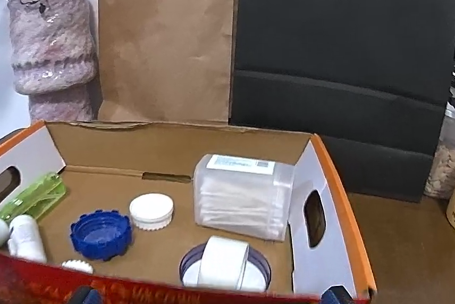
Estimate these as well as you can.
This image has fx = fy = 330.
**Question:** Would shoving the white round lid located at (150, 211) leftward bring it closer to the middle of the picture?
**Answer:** no

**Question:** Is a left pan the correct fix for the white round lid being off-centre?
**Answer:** yes

